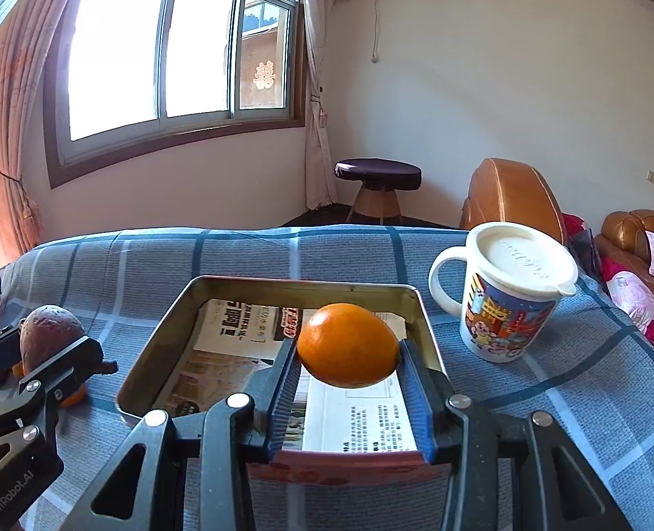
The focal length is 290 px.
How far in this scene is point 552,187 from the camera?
1.704 m

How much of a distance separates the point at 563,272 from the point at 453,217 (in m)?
2.289

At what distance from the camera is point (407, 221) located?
92.56 inches

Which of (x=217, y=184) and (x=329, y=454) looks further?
(x=217, y=184)

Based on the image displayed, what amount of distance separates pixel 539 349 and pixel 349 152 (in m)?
2.390

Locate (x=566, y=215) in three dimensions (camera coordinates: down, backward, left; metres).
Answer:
(-0.332, -1.305, -1.487)

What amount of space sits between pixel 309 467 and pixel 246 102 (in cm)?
202.1

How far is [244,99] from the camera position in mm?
1621

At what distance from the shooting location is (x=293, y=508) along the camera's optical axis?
119 mm

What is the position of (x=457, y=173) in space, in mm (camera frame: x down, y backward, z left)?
(-752, -2057, -1041)

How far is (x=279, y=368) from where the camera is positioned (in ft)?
0.307

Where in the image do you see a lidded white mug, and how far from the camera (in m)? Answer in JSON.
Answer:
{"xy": [505, 291], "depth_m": 0.170}

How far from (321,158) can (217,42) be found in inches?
49.68

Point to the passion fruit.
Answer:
(49,329)

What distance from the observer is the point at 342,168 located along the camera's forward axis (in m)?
1.837

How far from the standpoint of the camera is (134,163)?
3.343 feet

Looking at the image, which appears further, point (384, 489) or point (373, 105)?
point (373, 105)

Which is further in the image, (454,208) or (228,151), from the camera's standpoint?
(454,208)

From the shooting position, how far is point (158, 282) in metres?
0.273
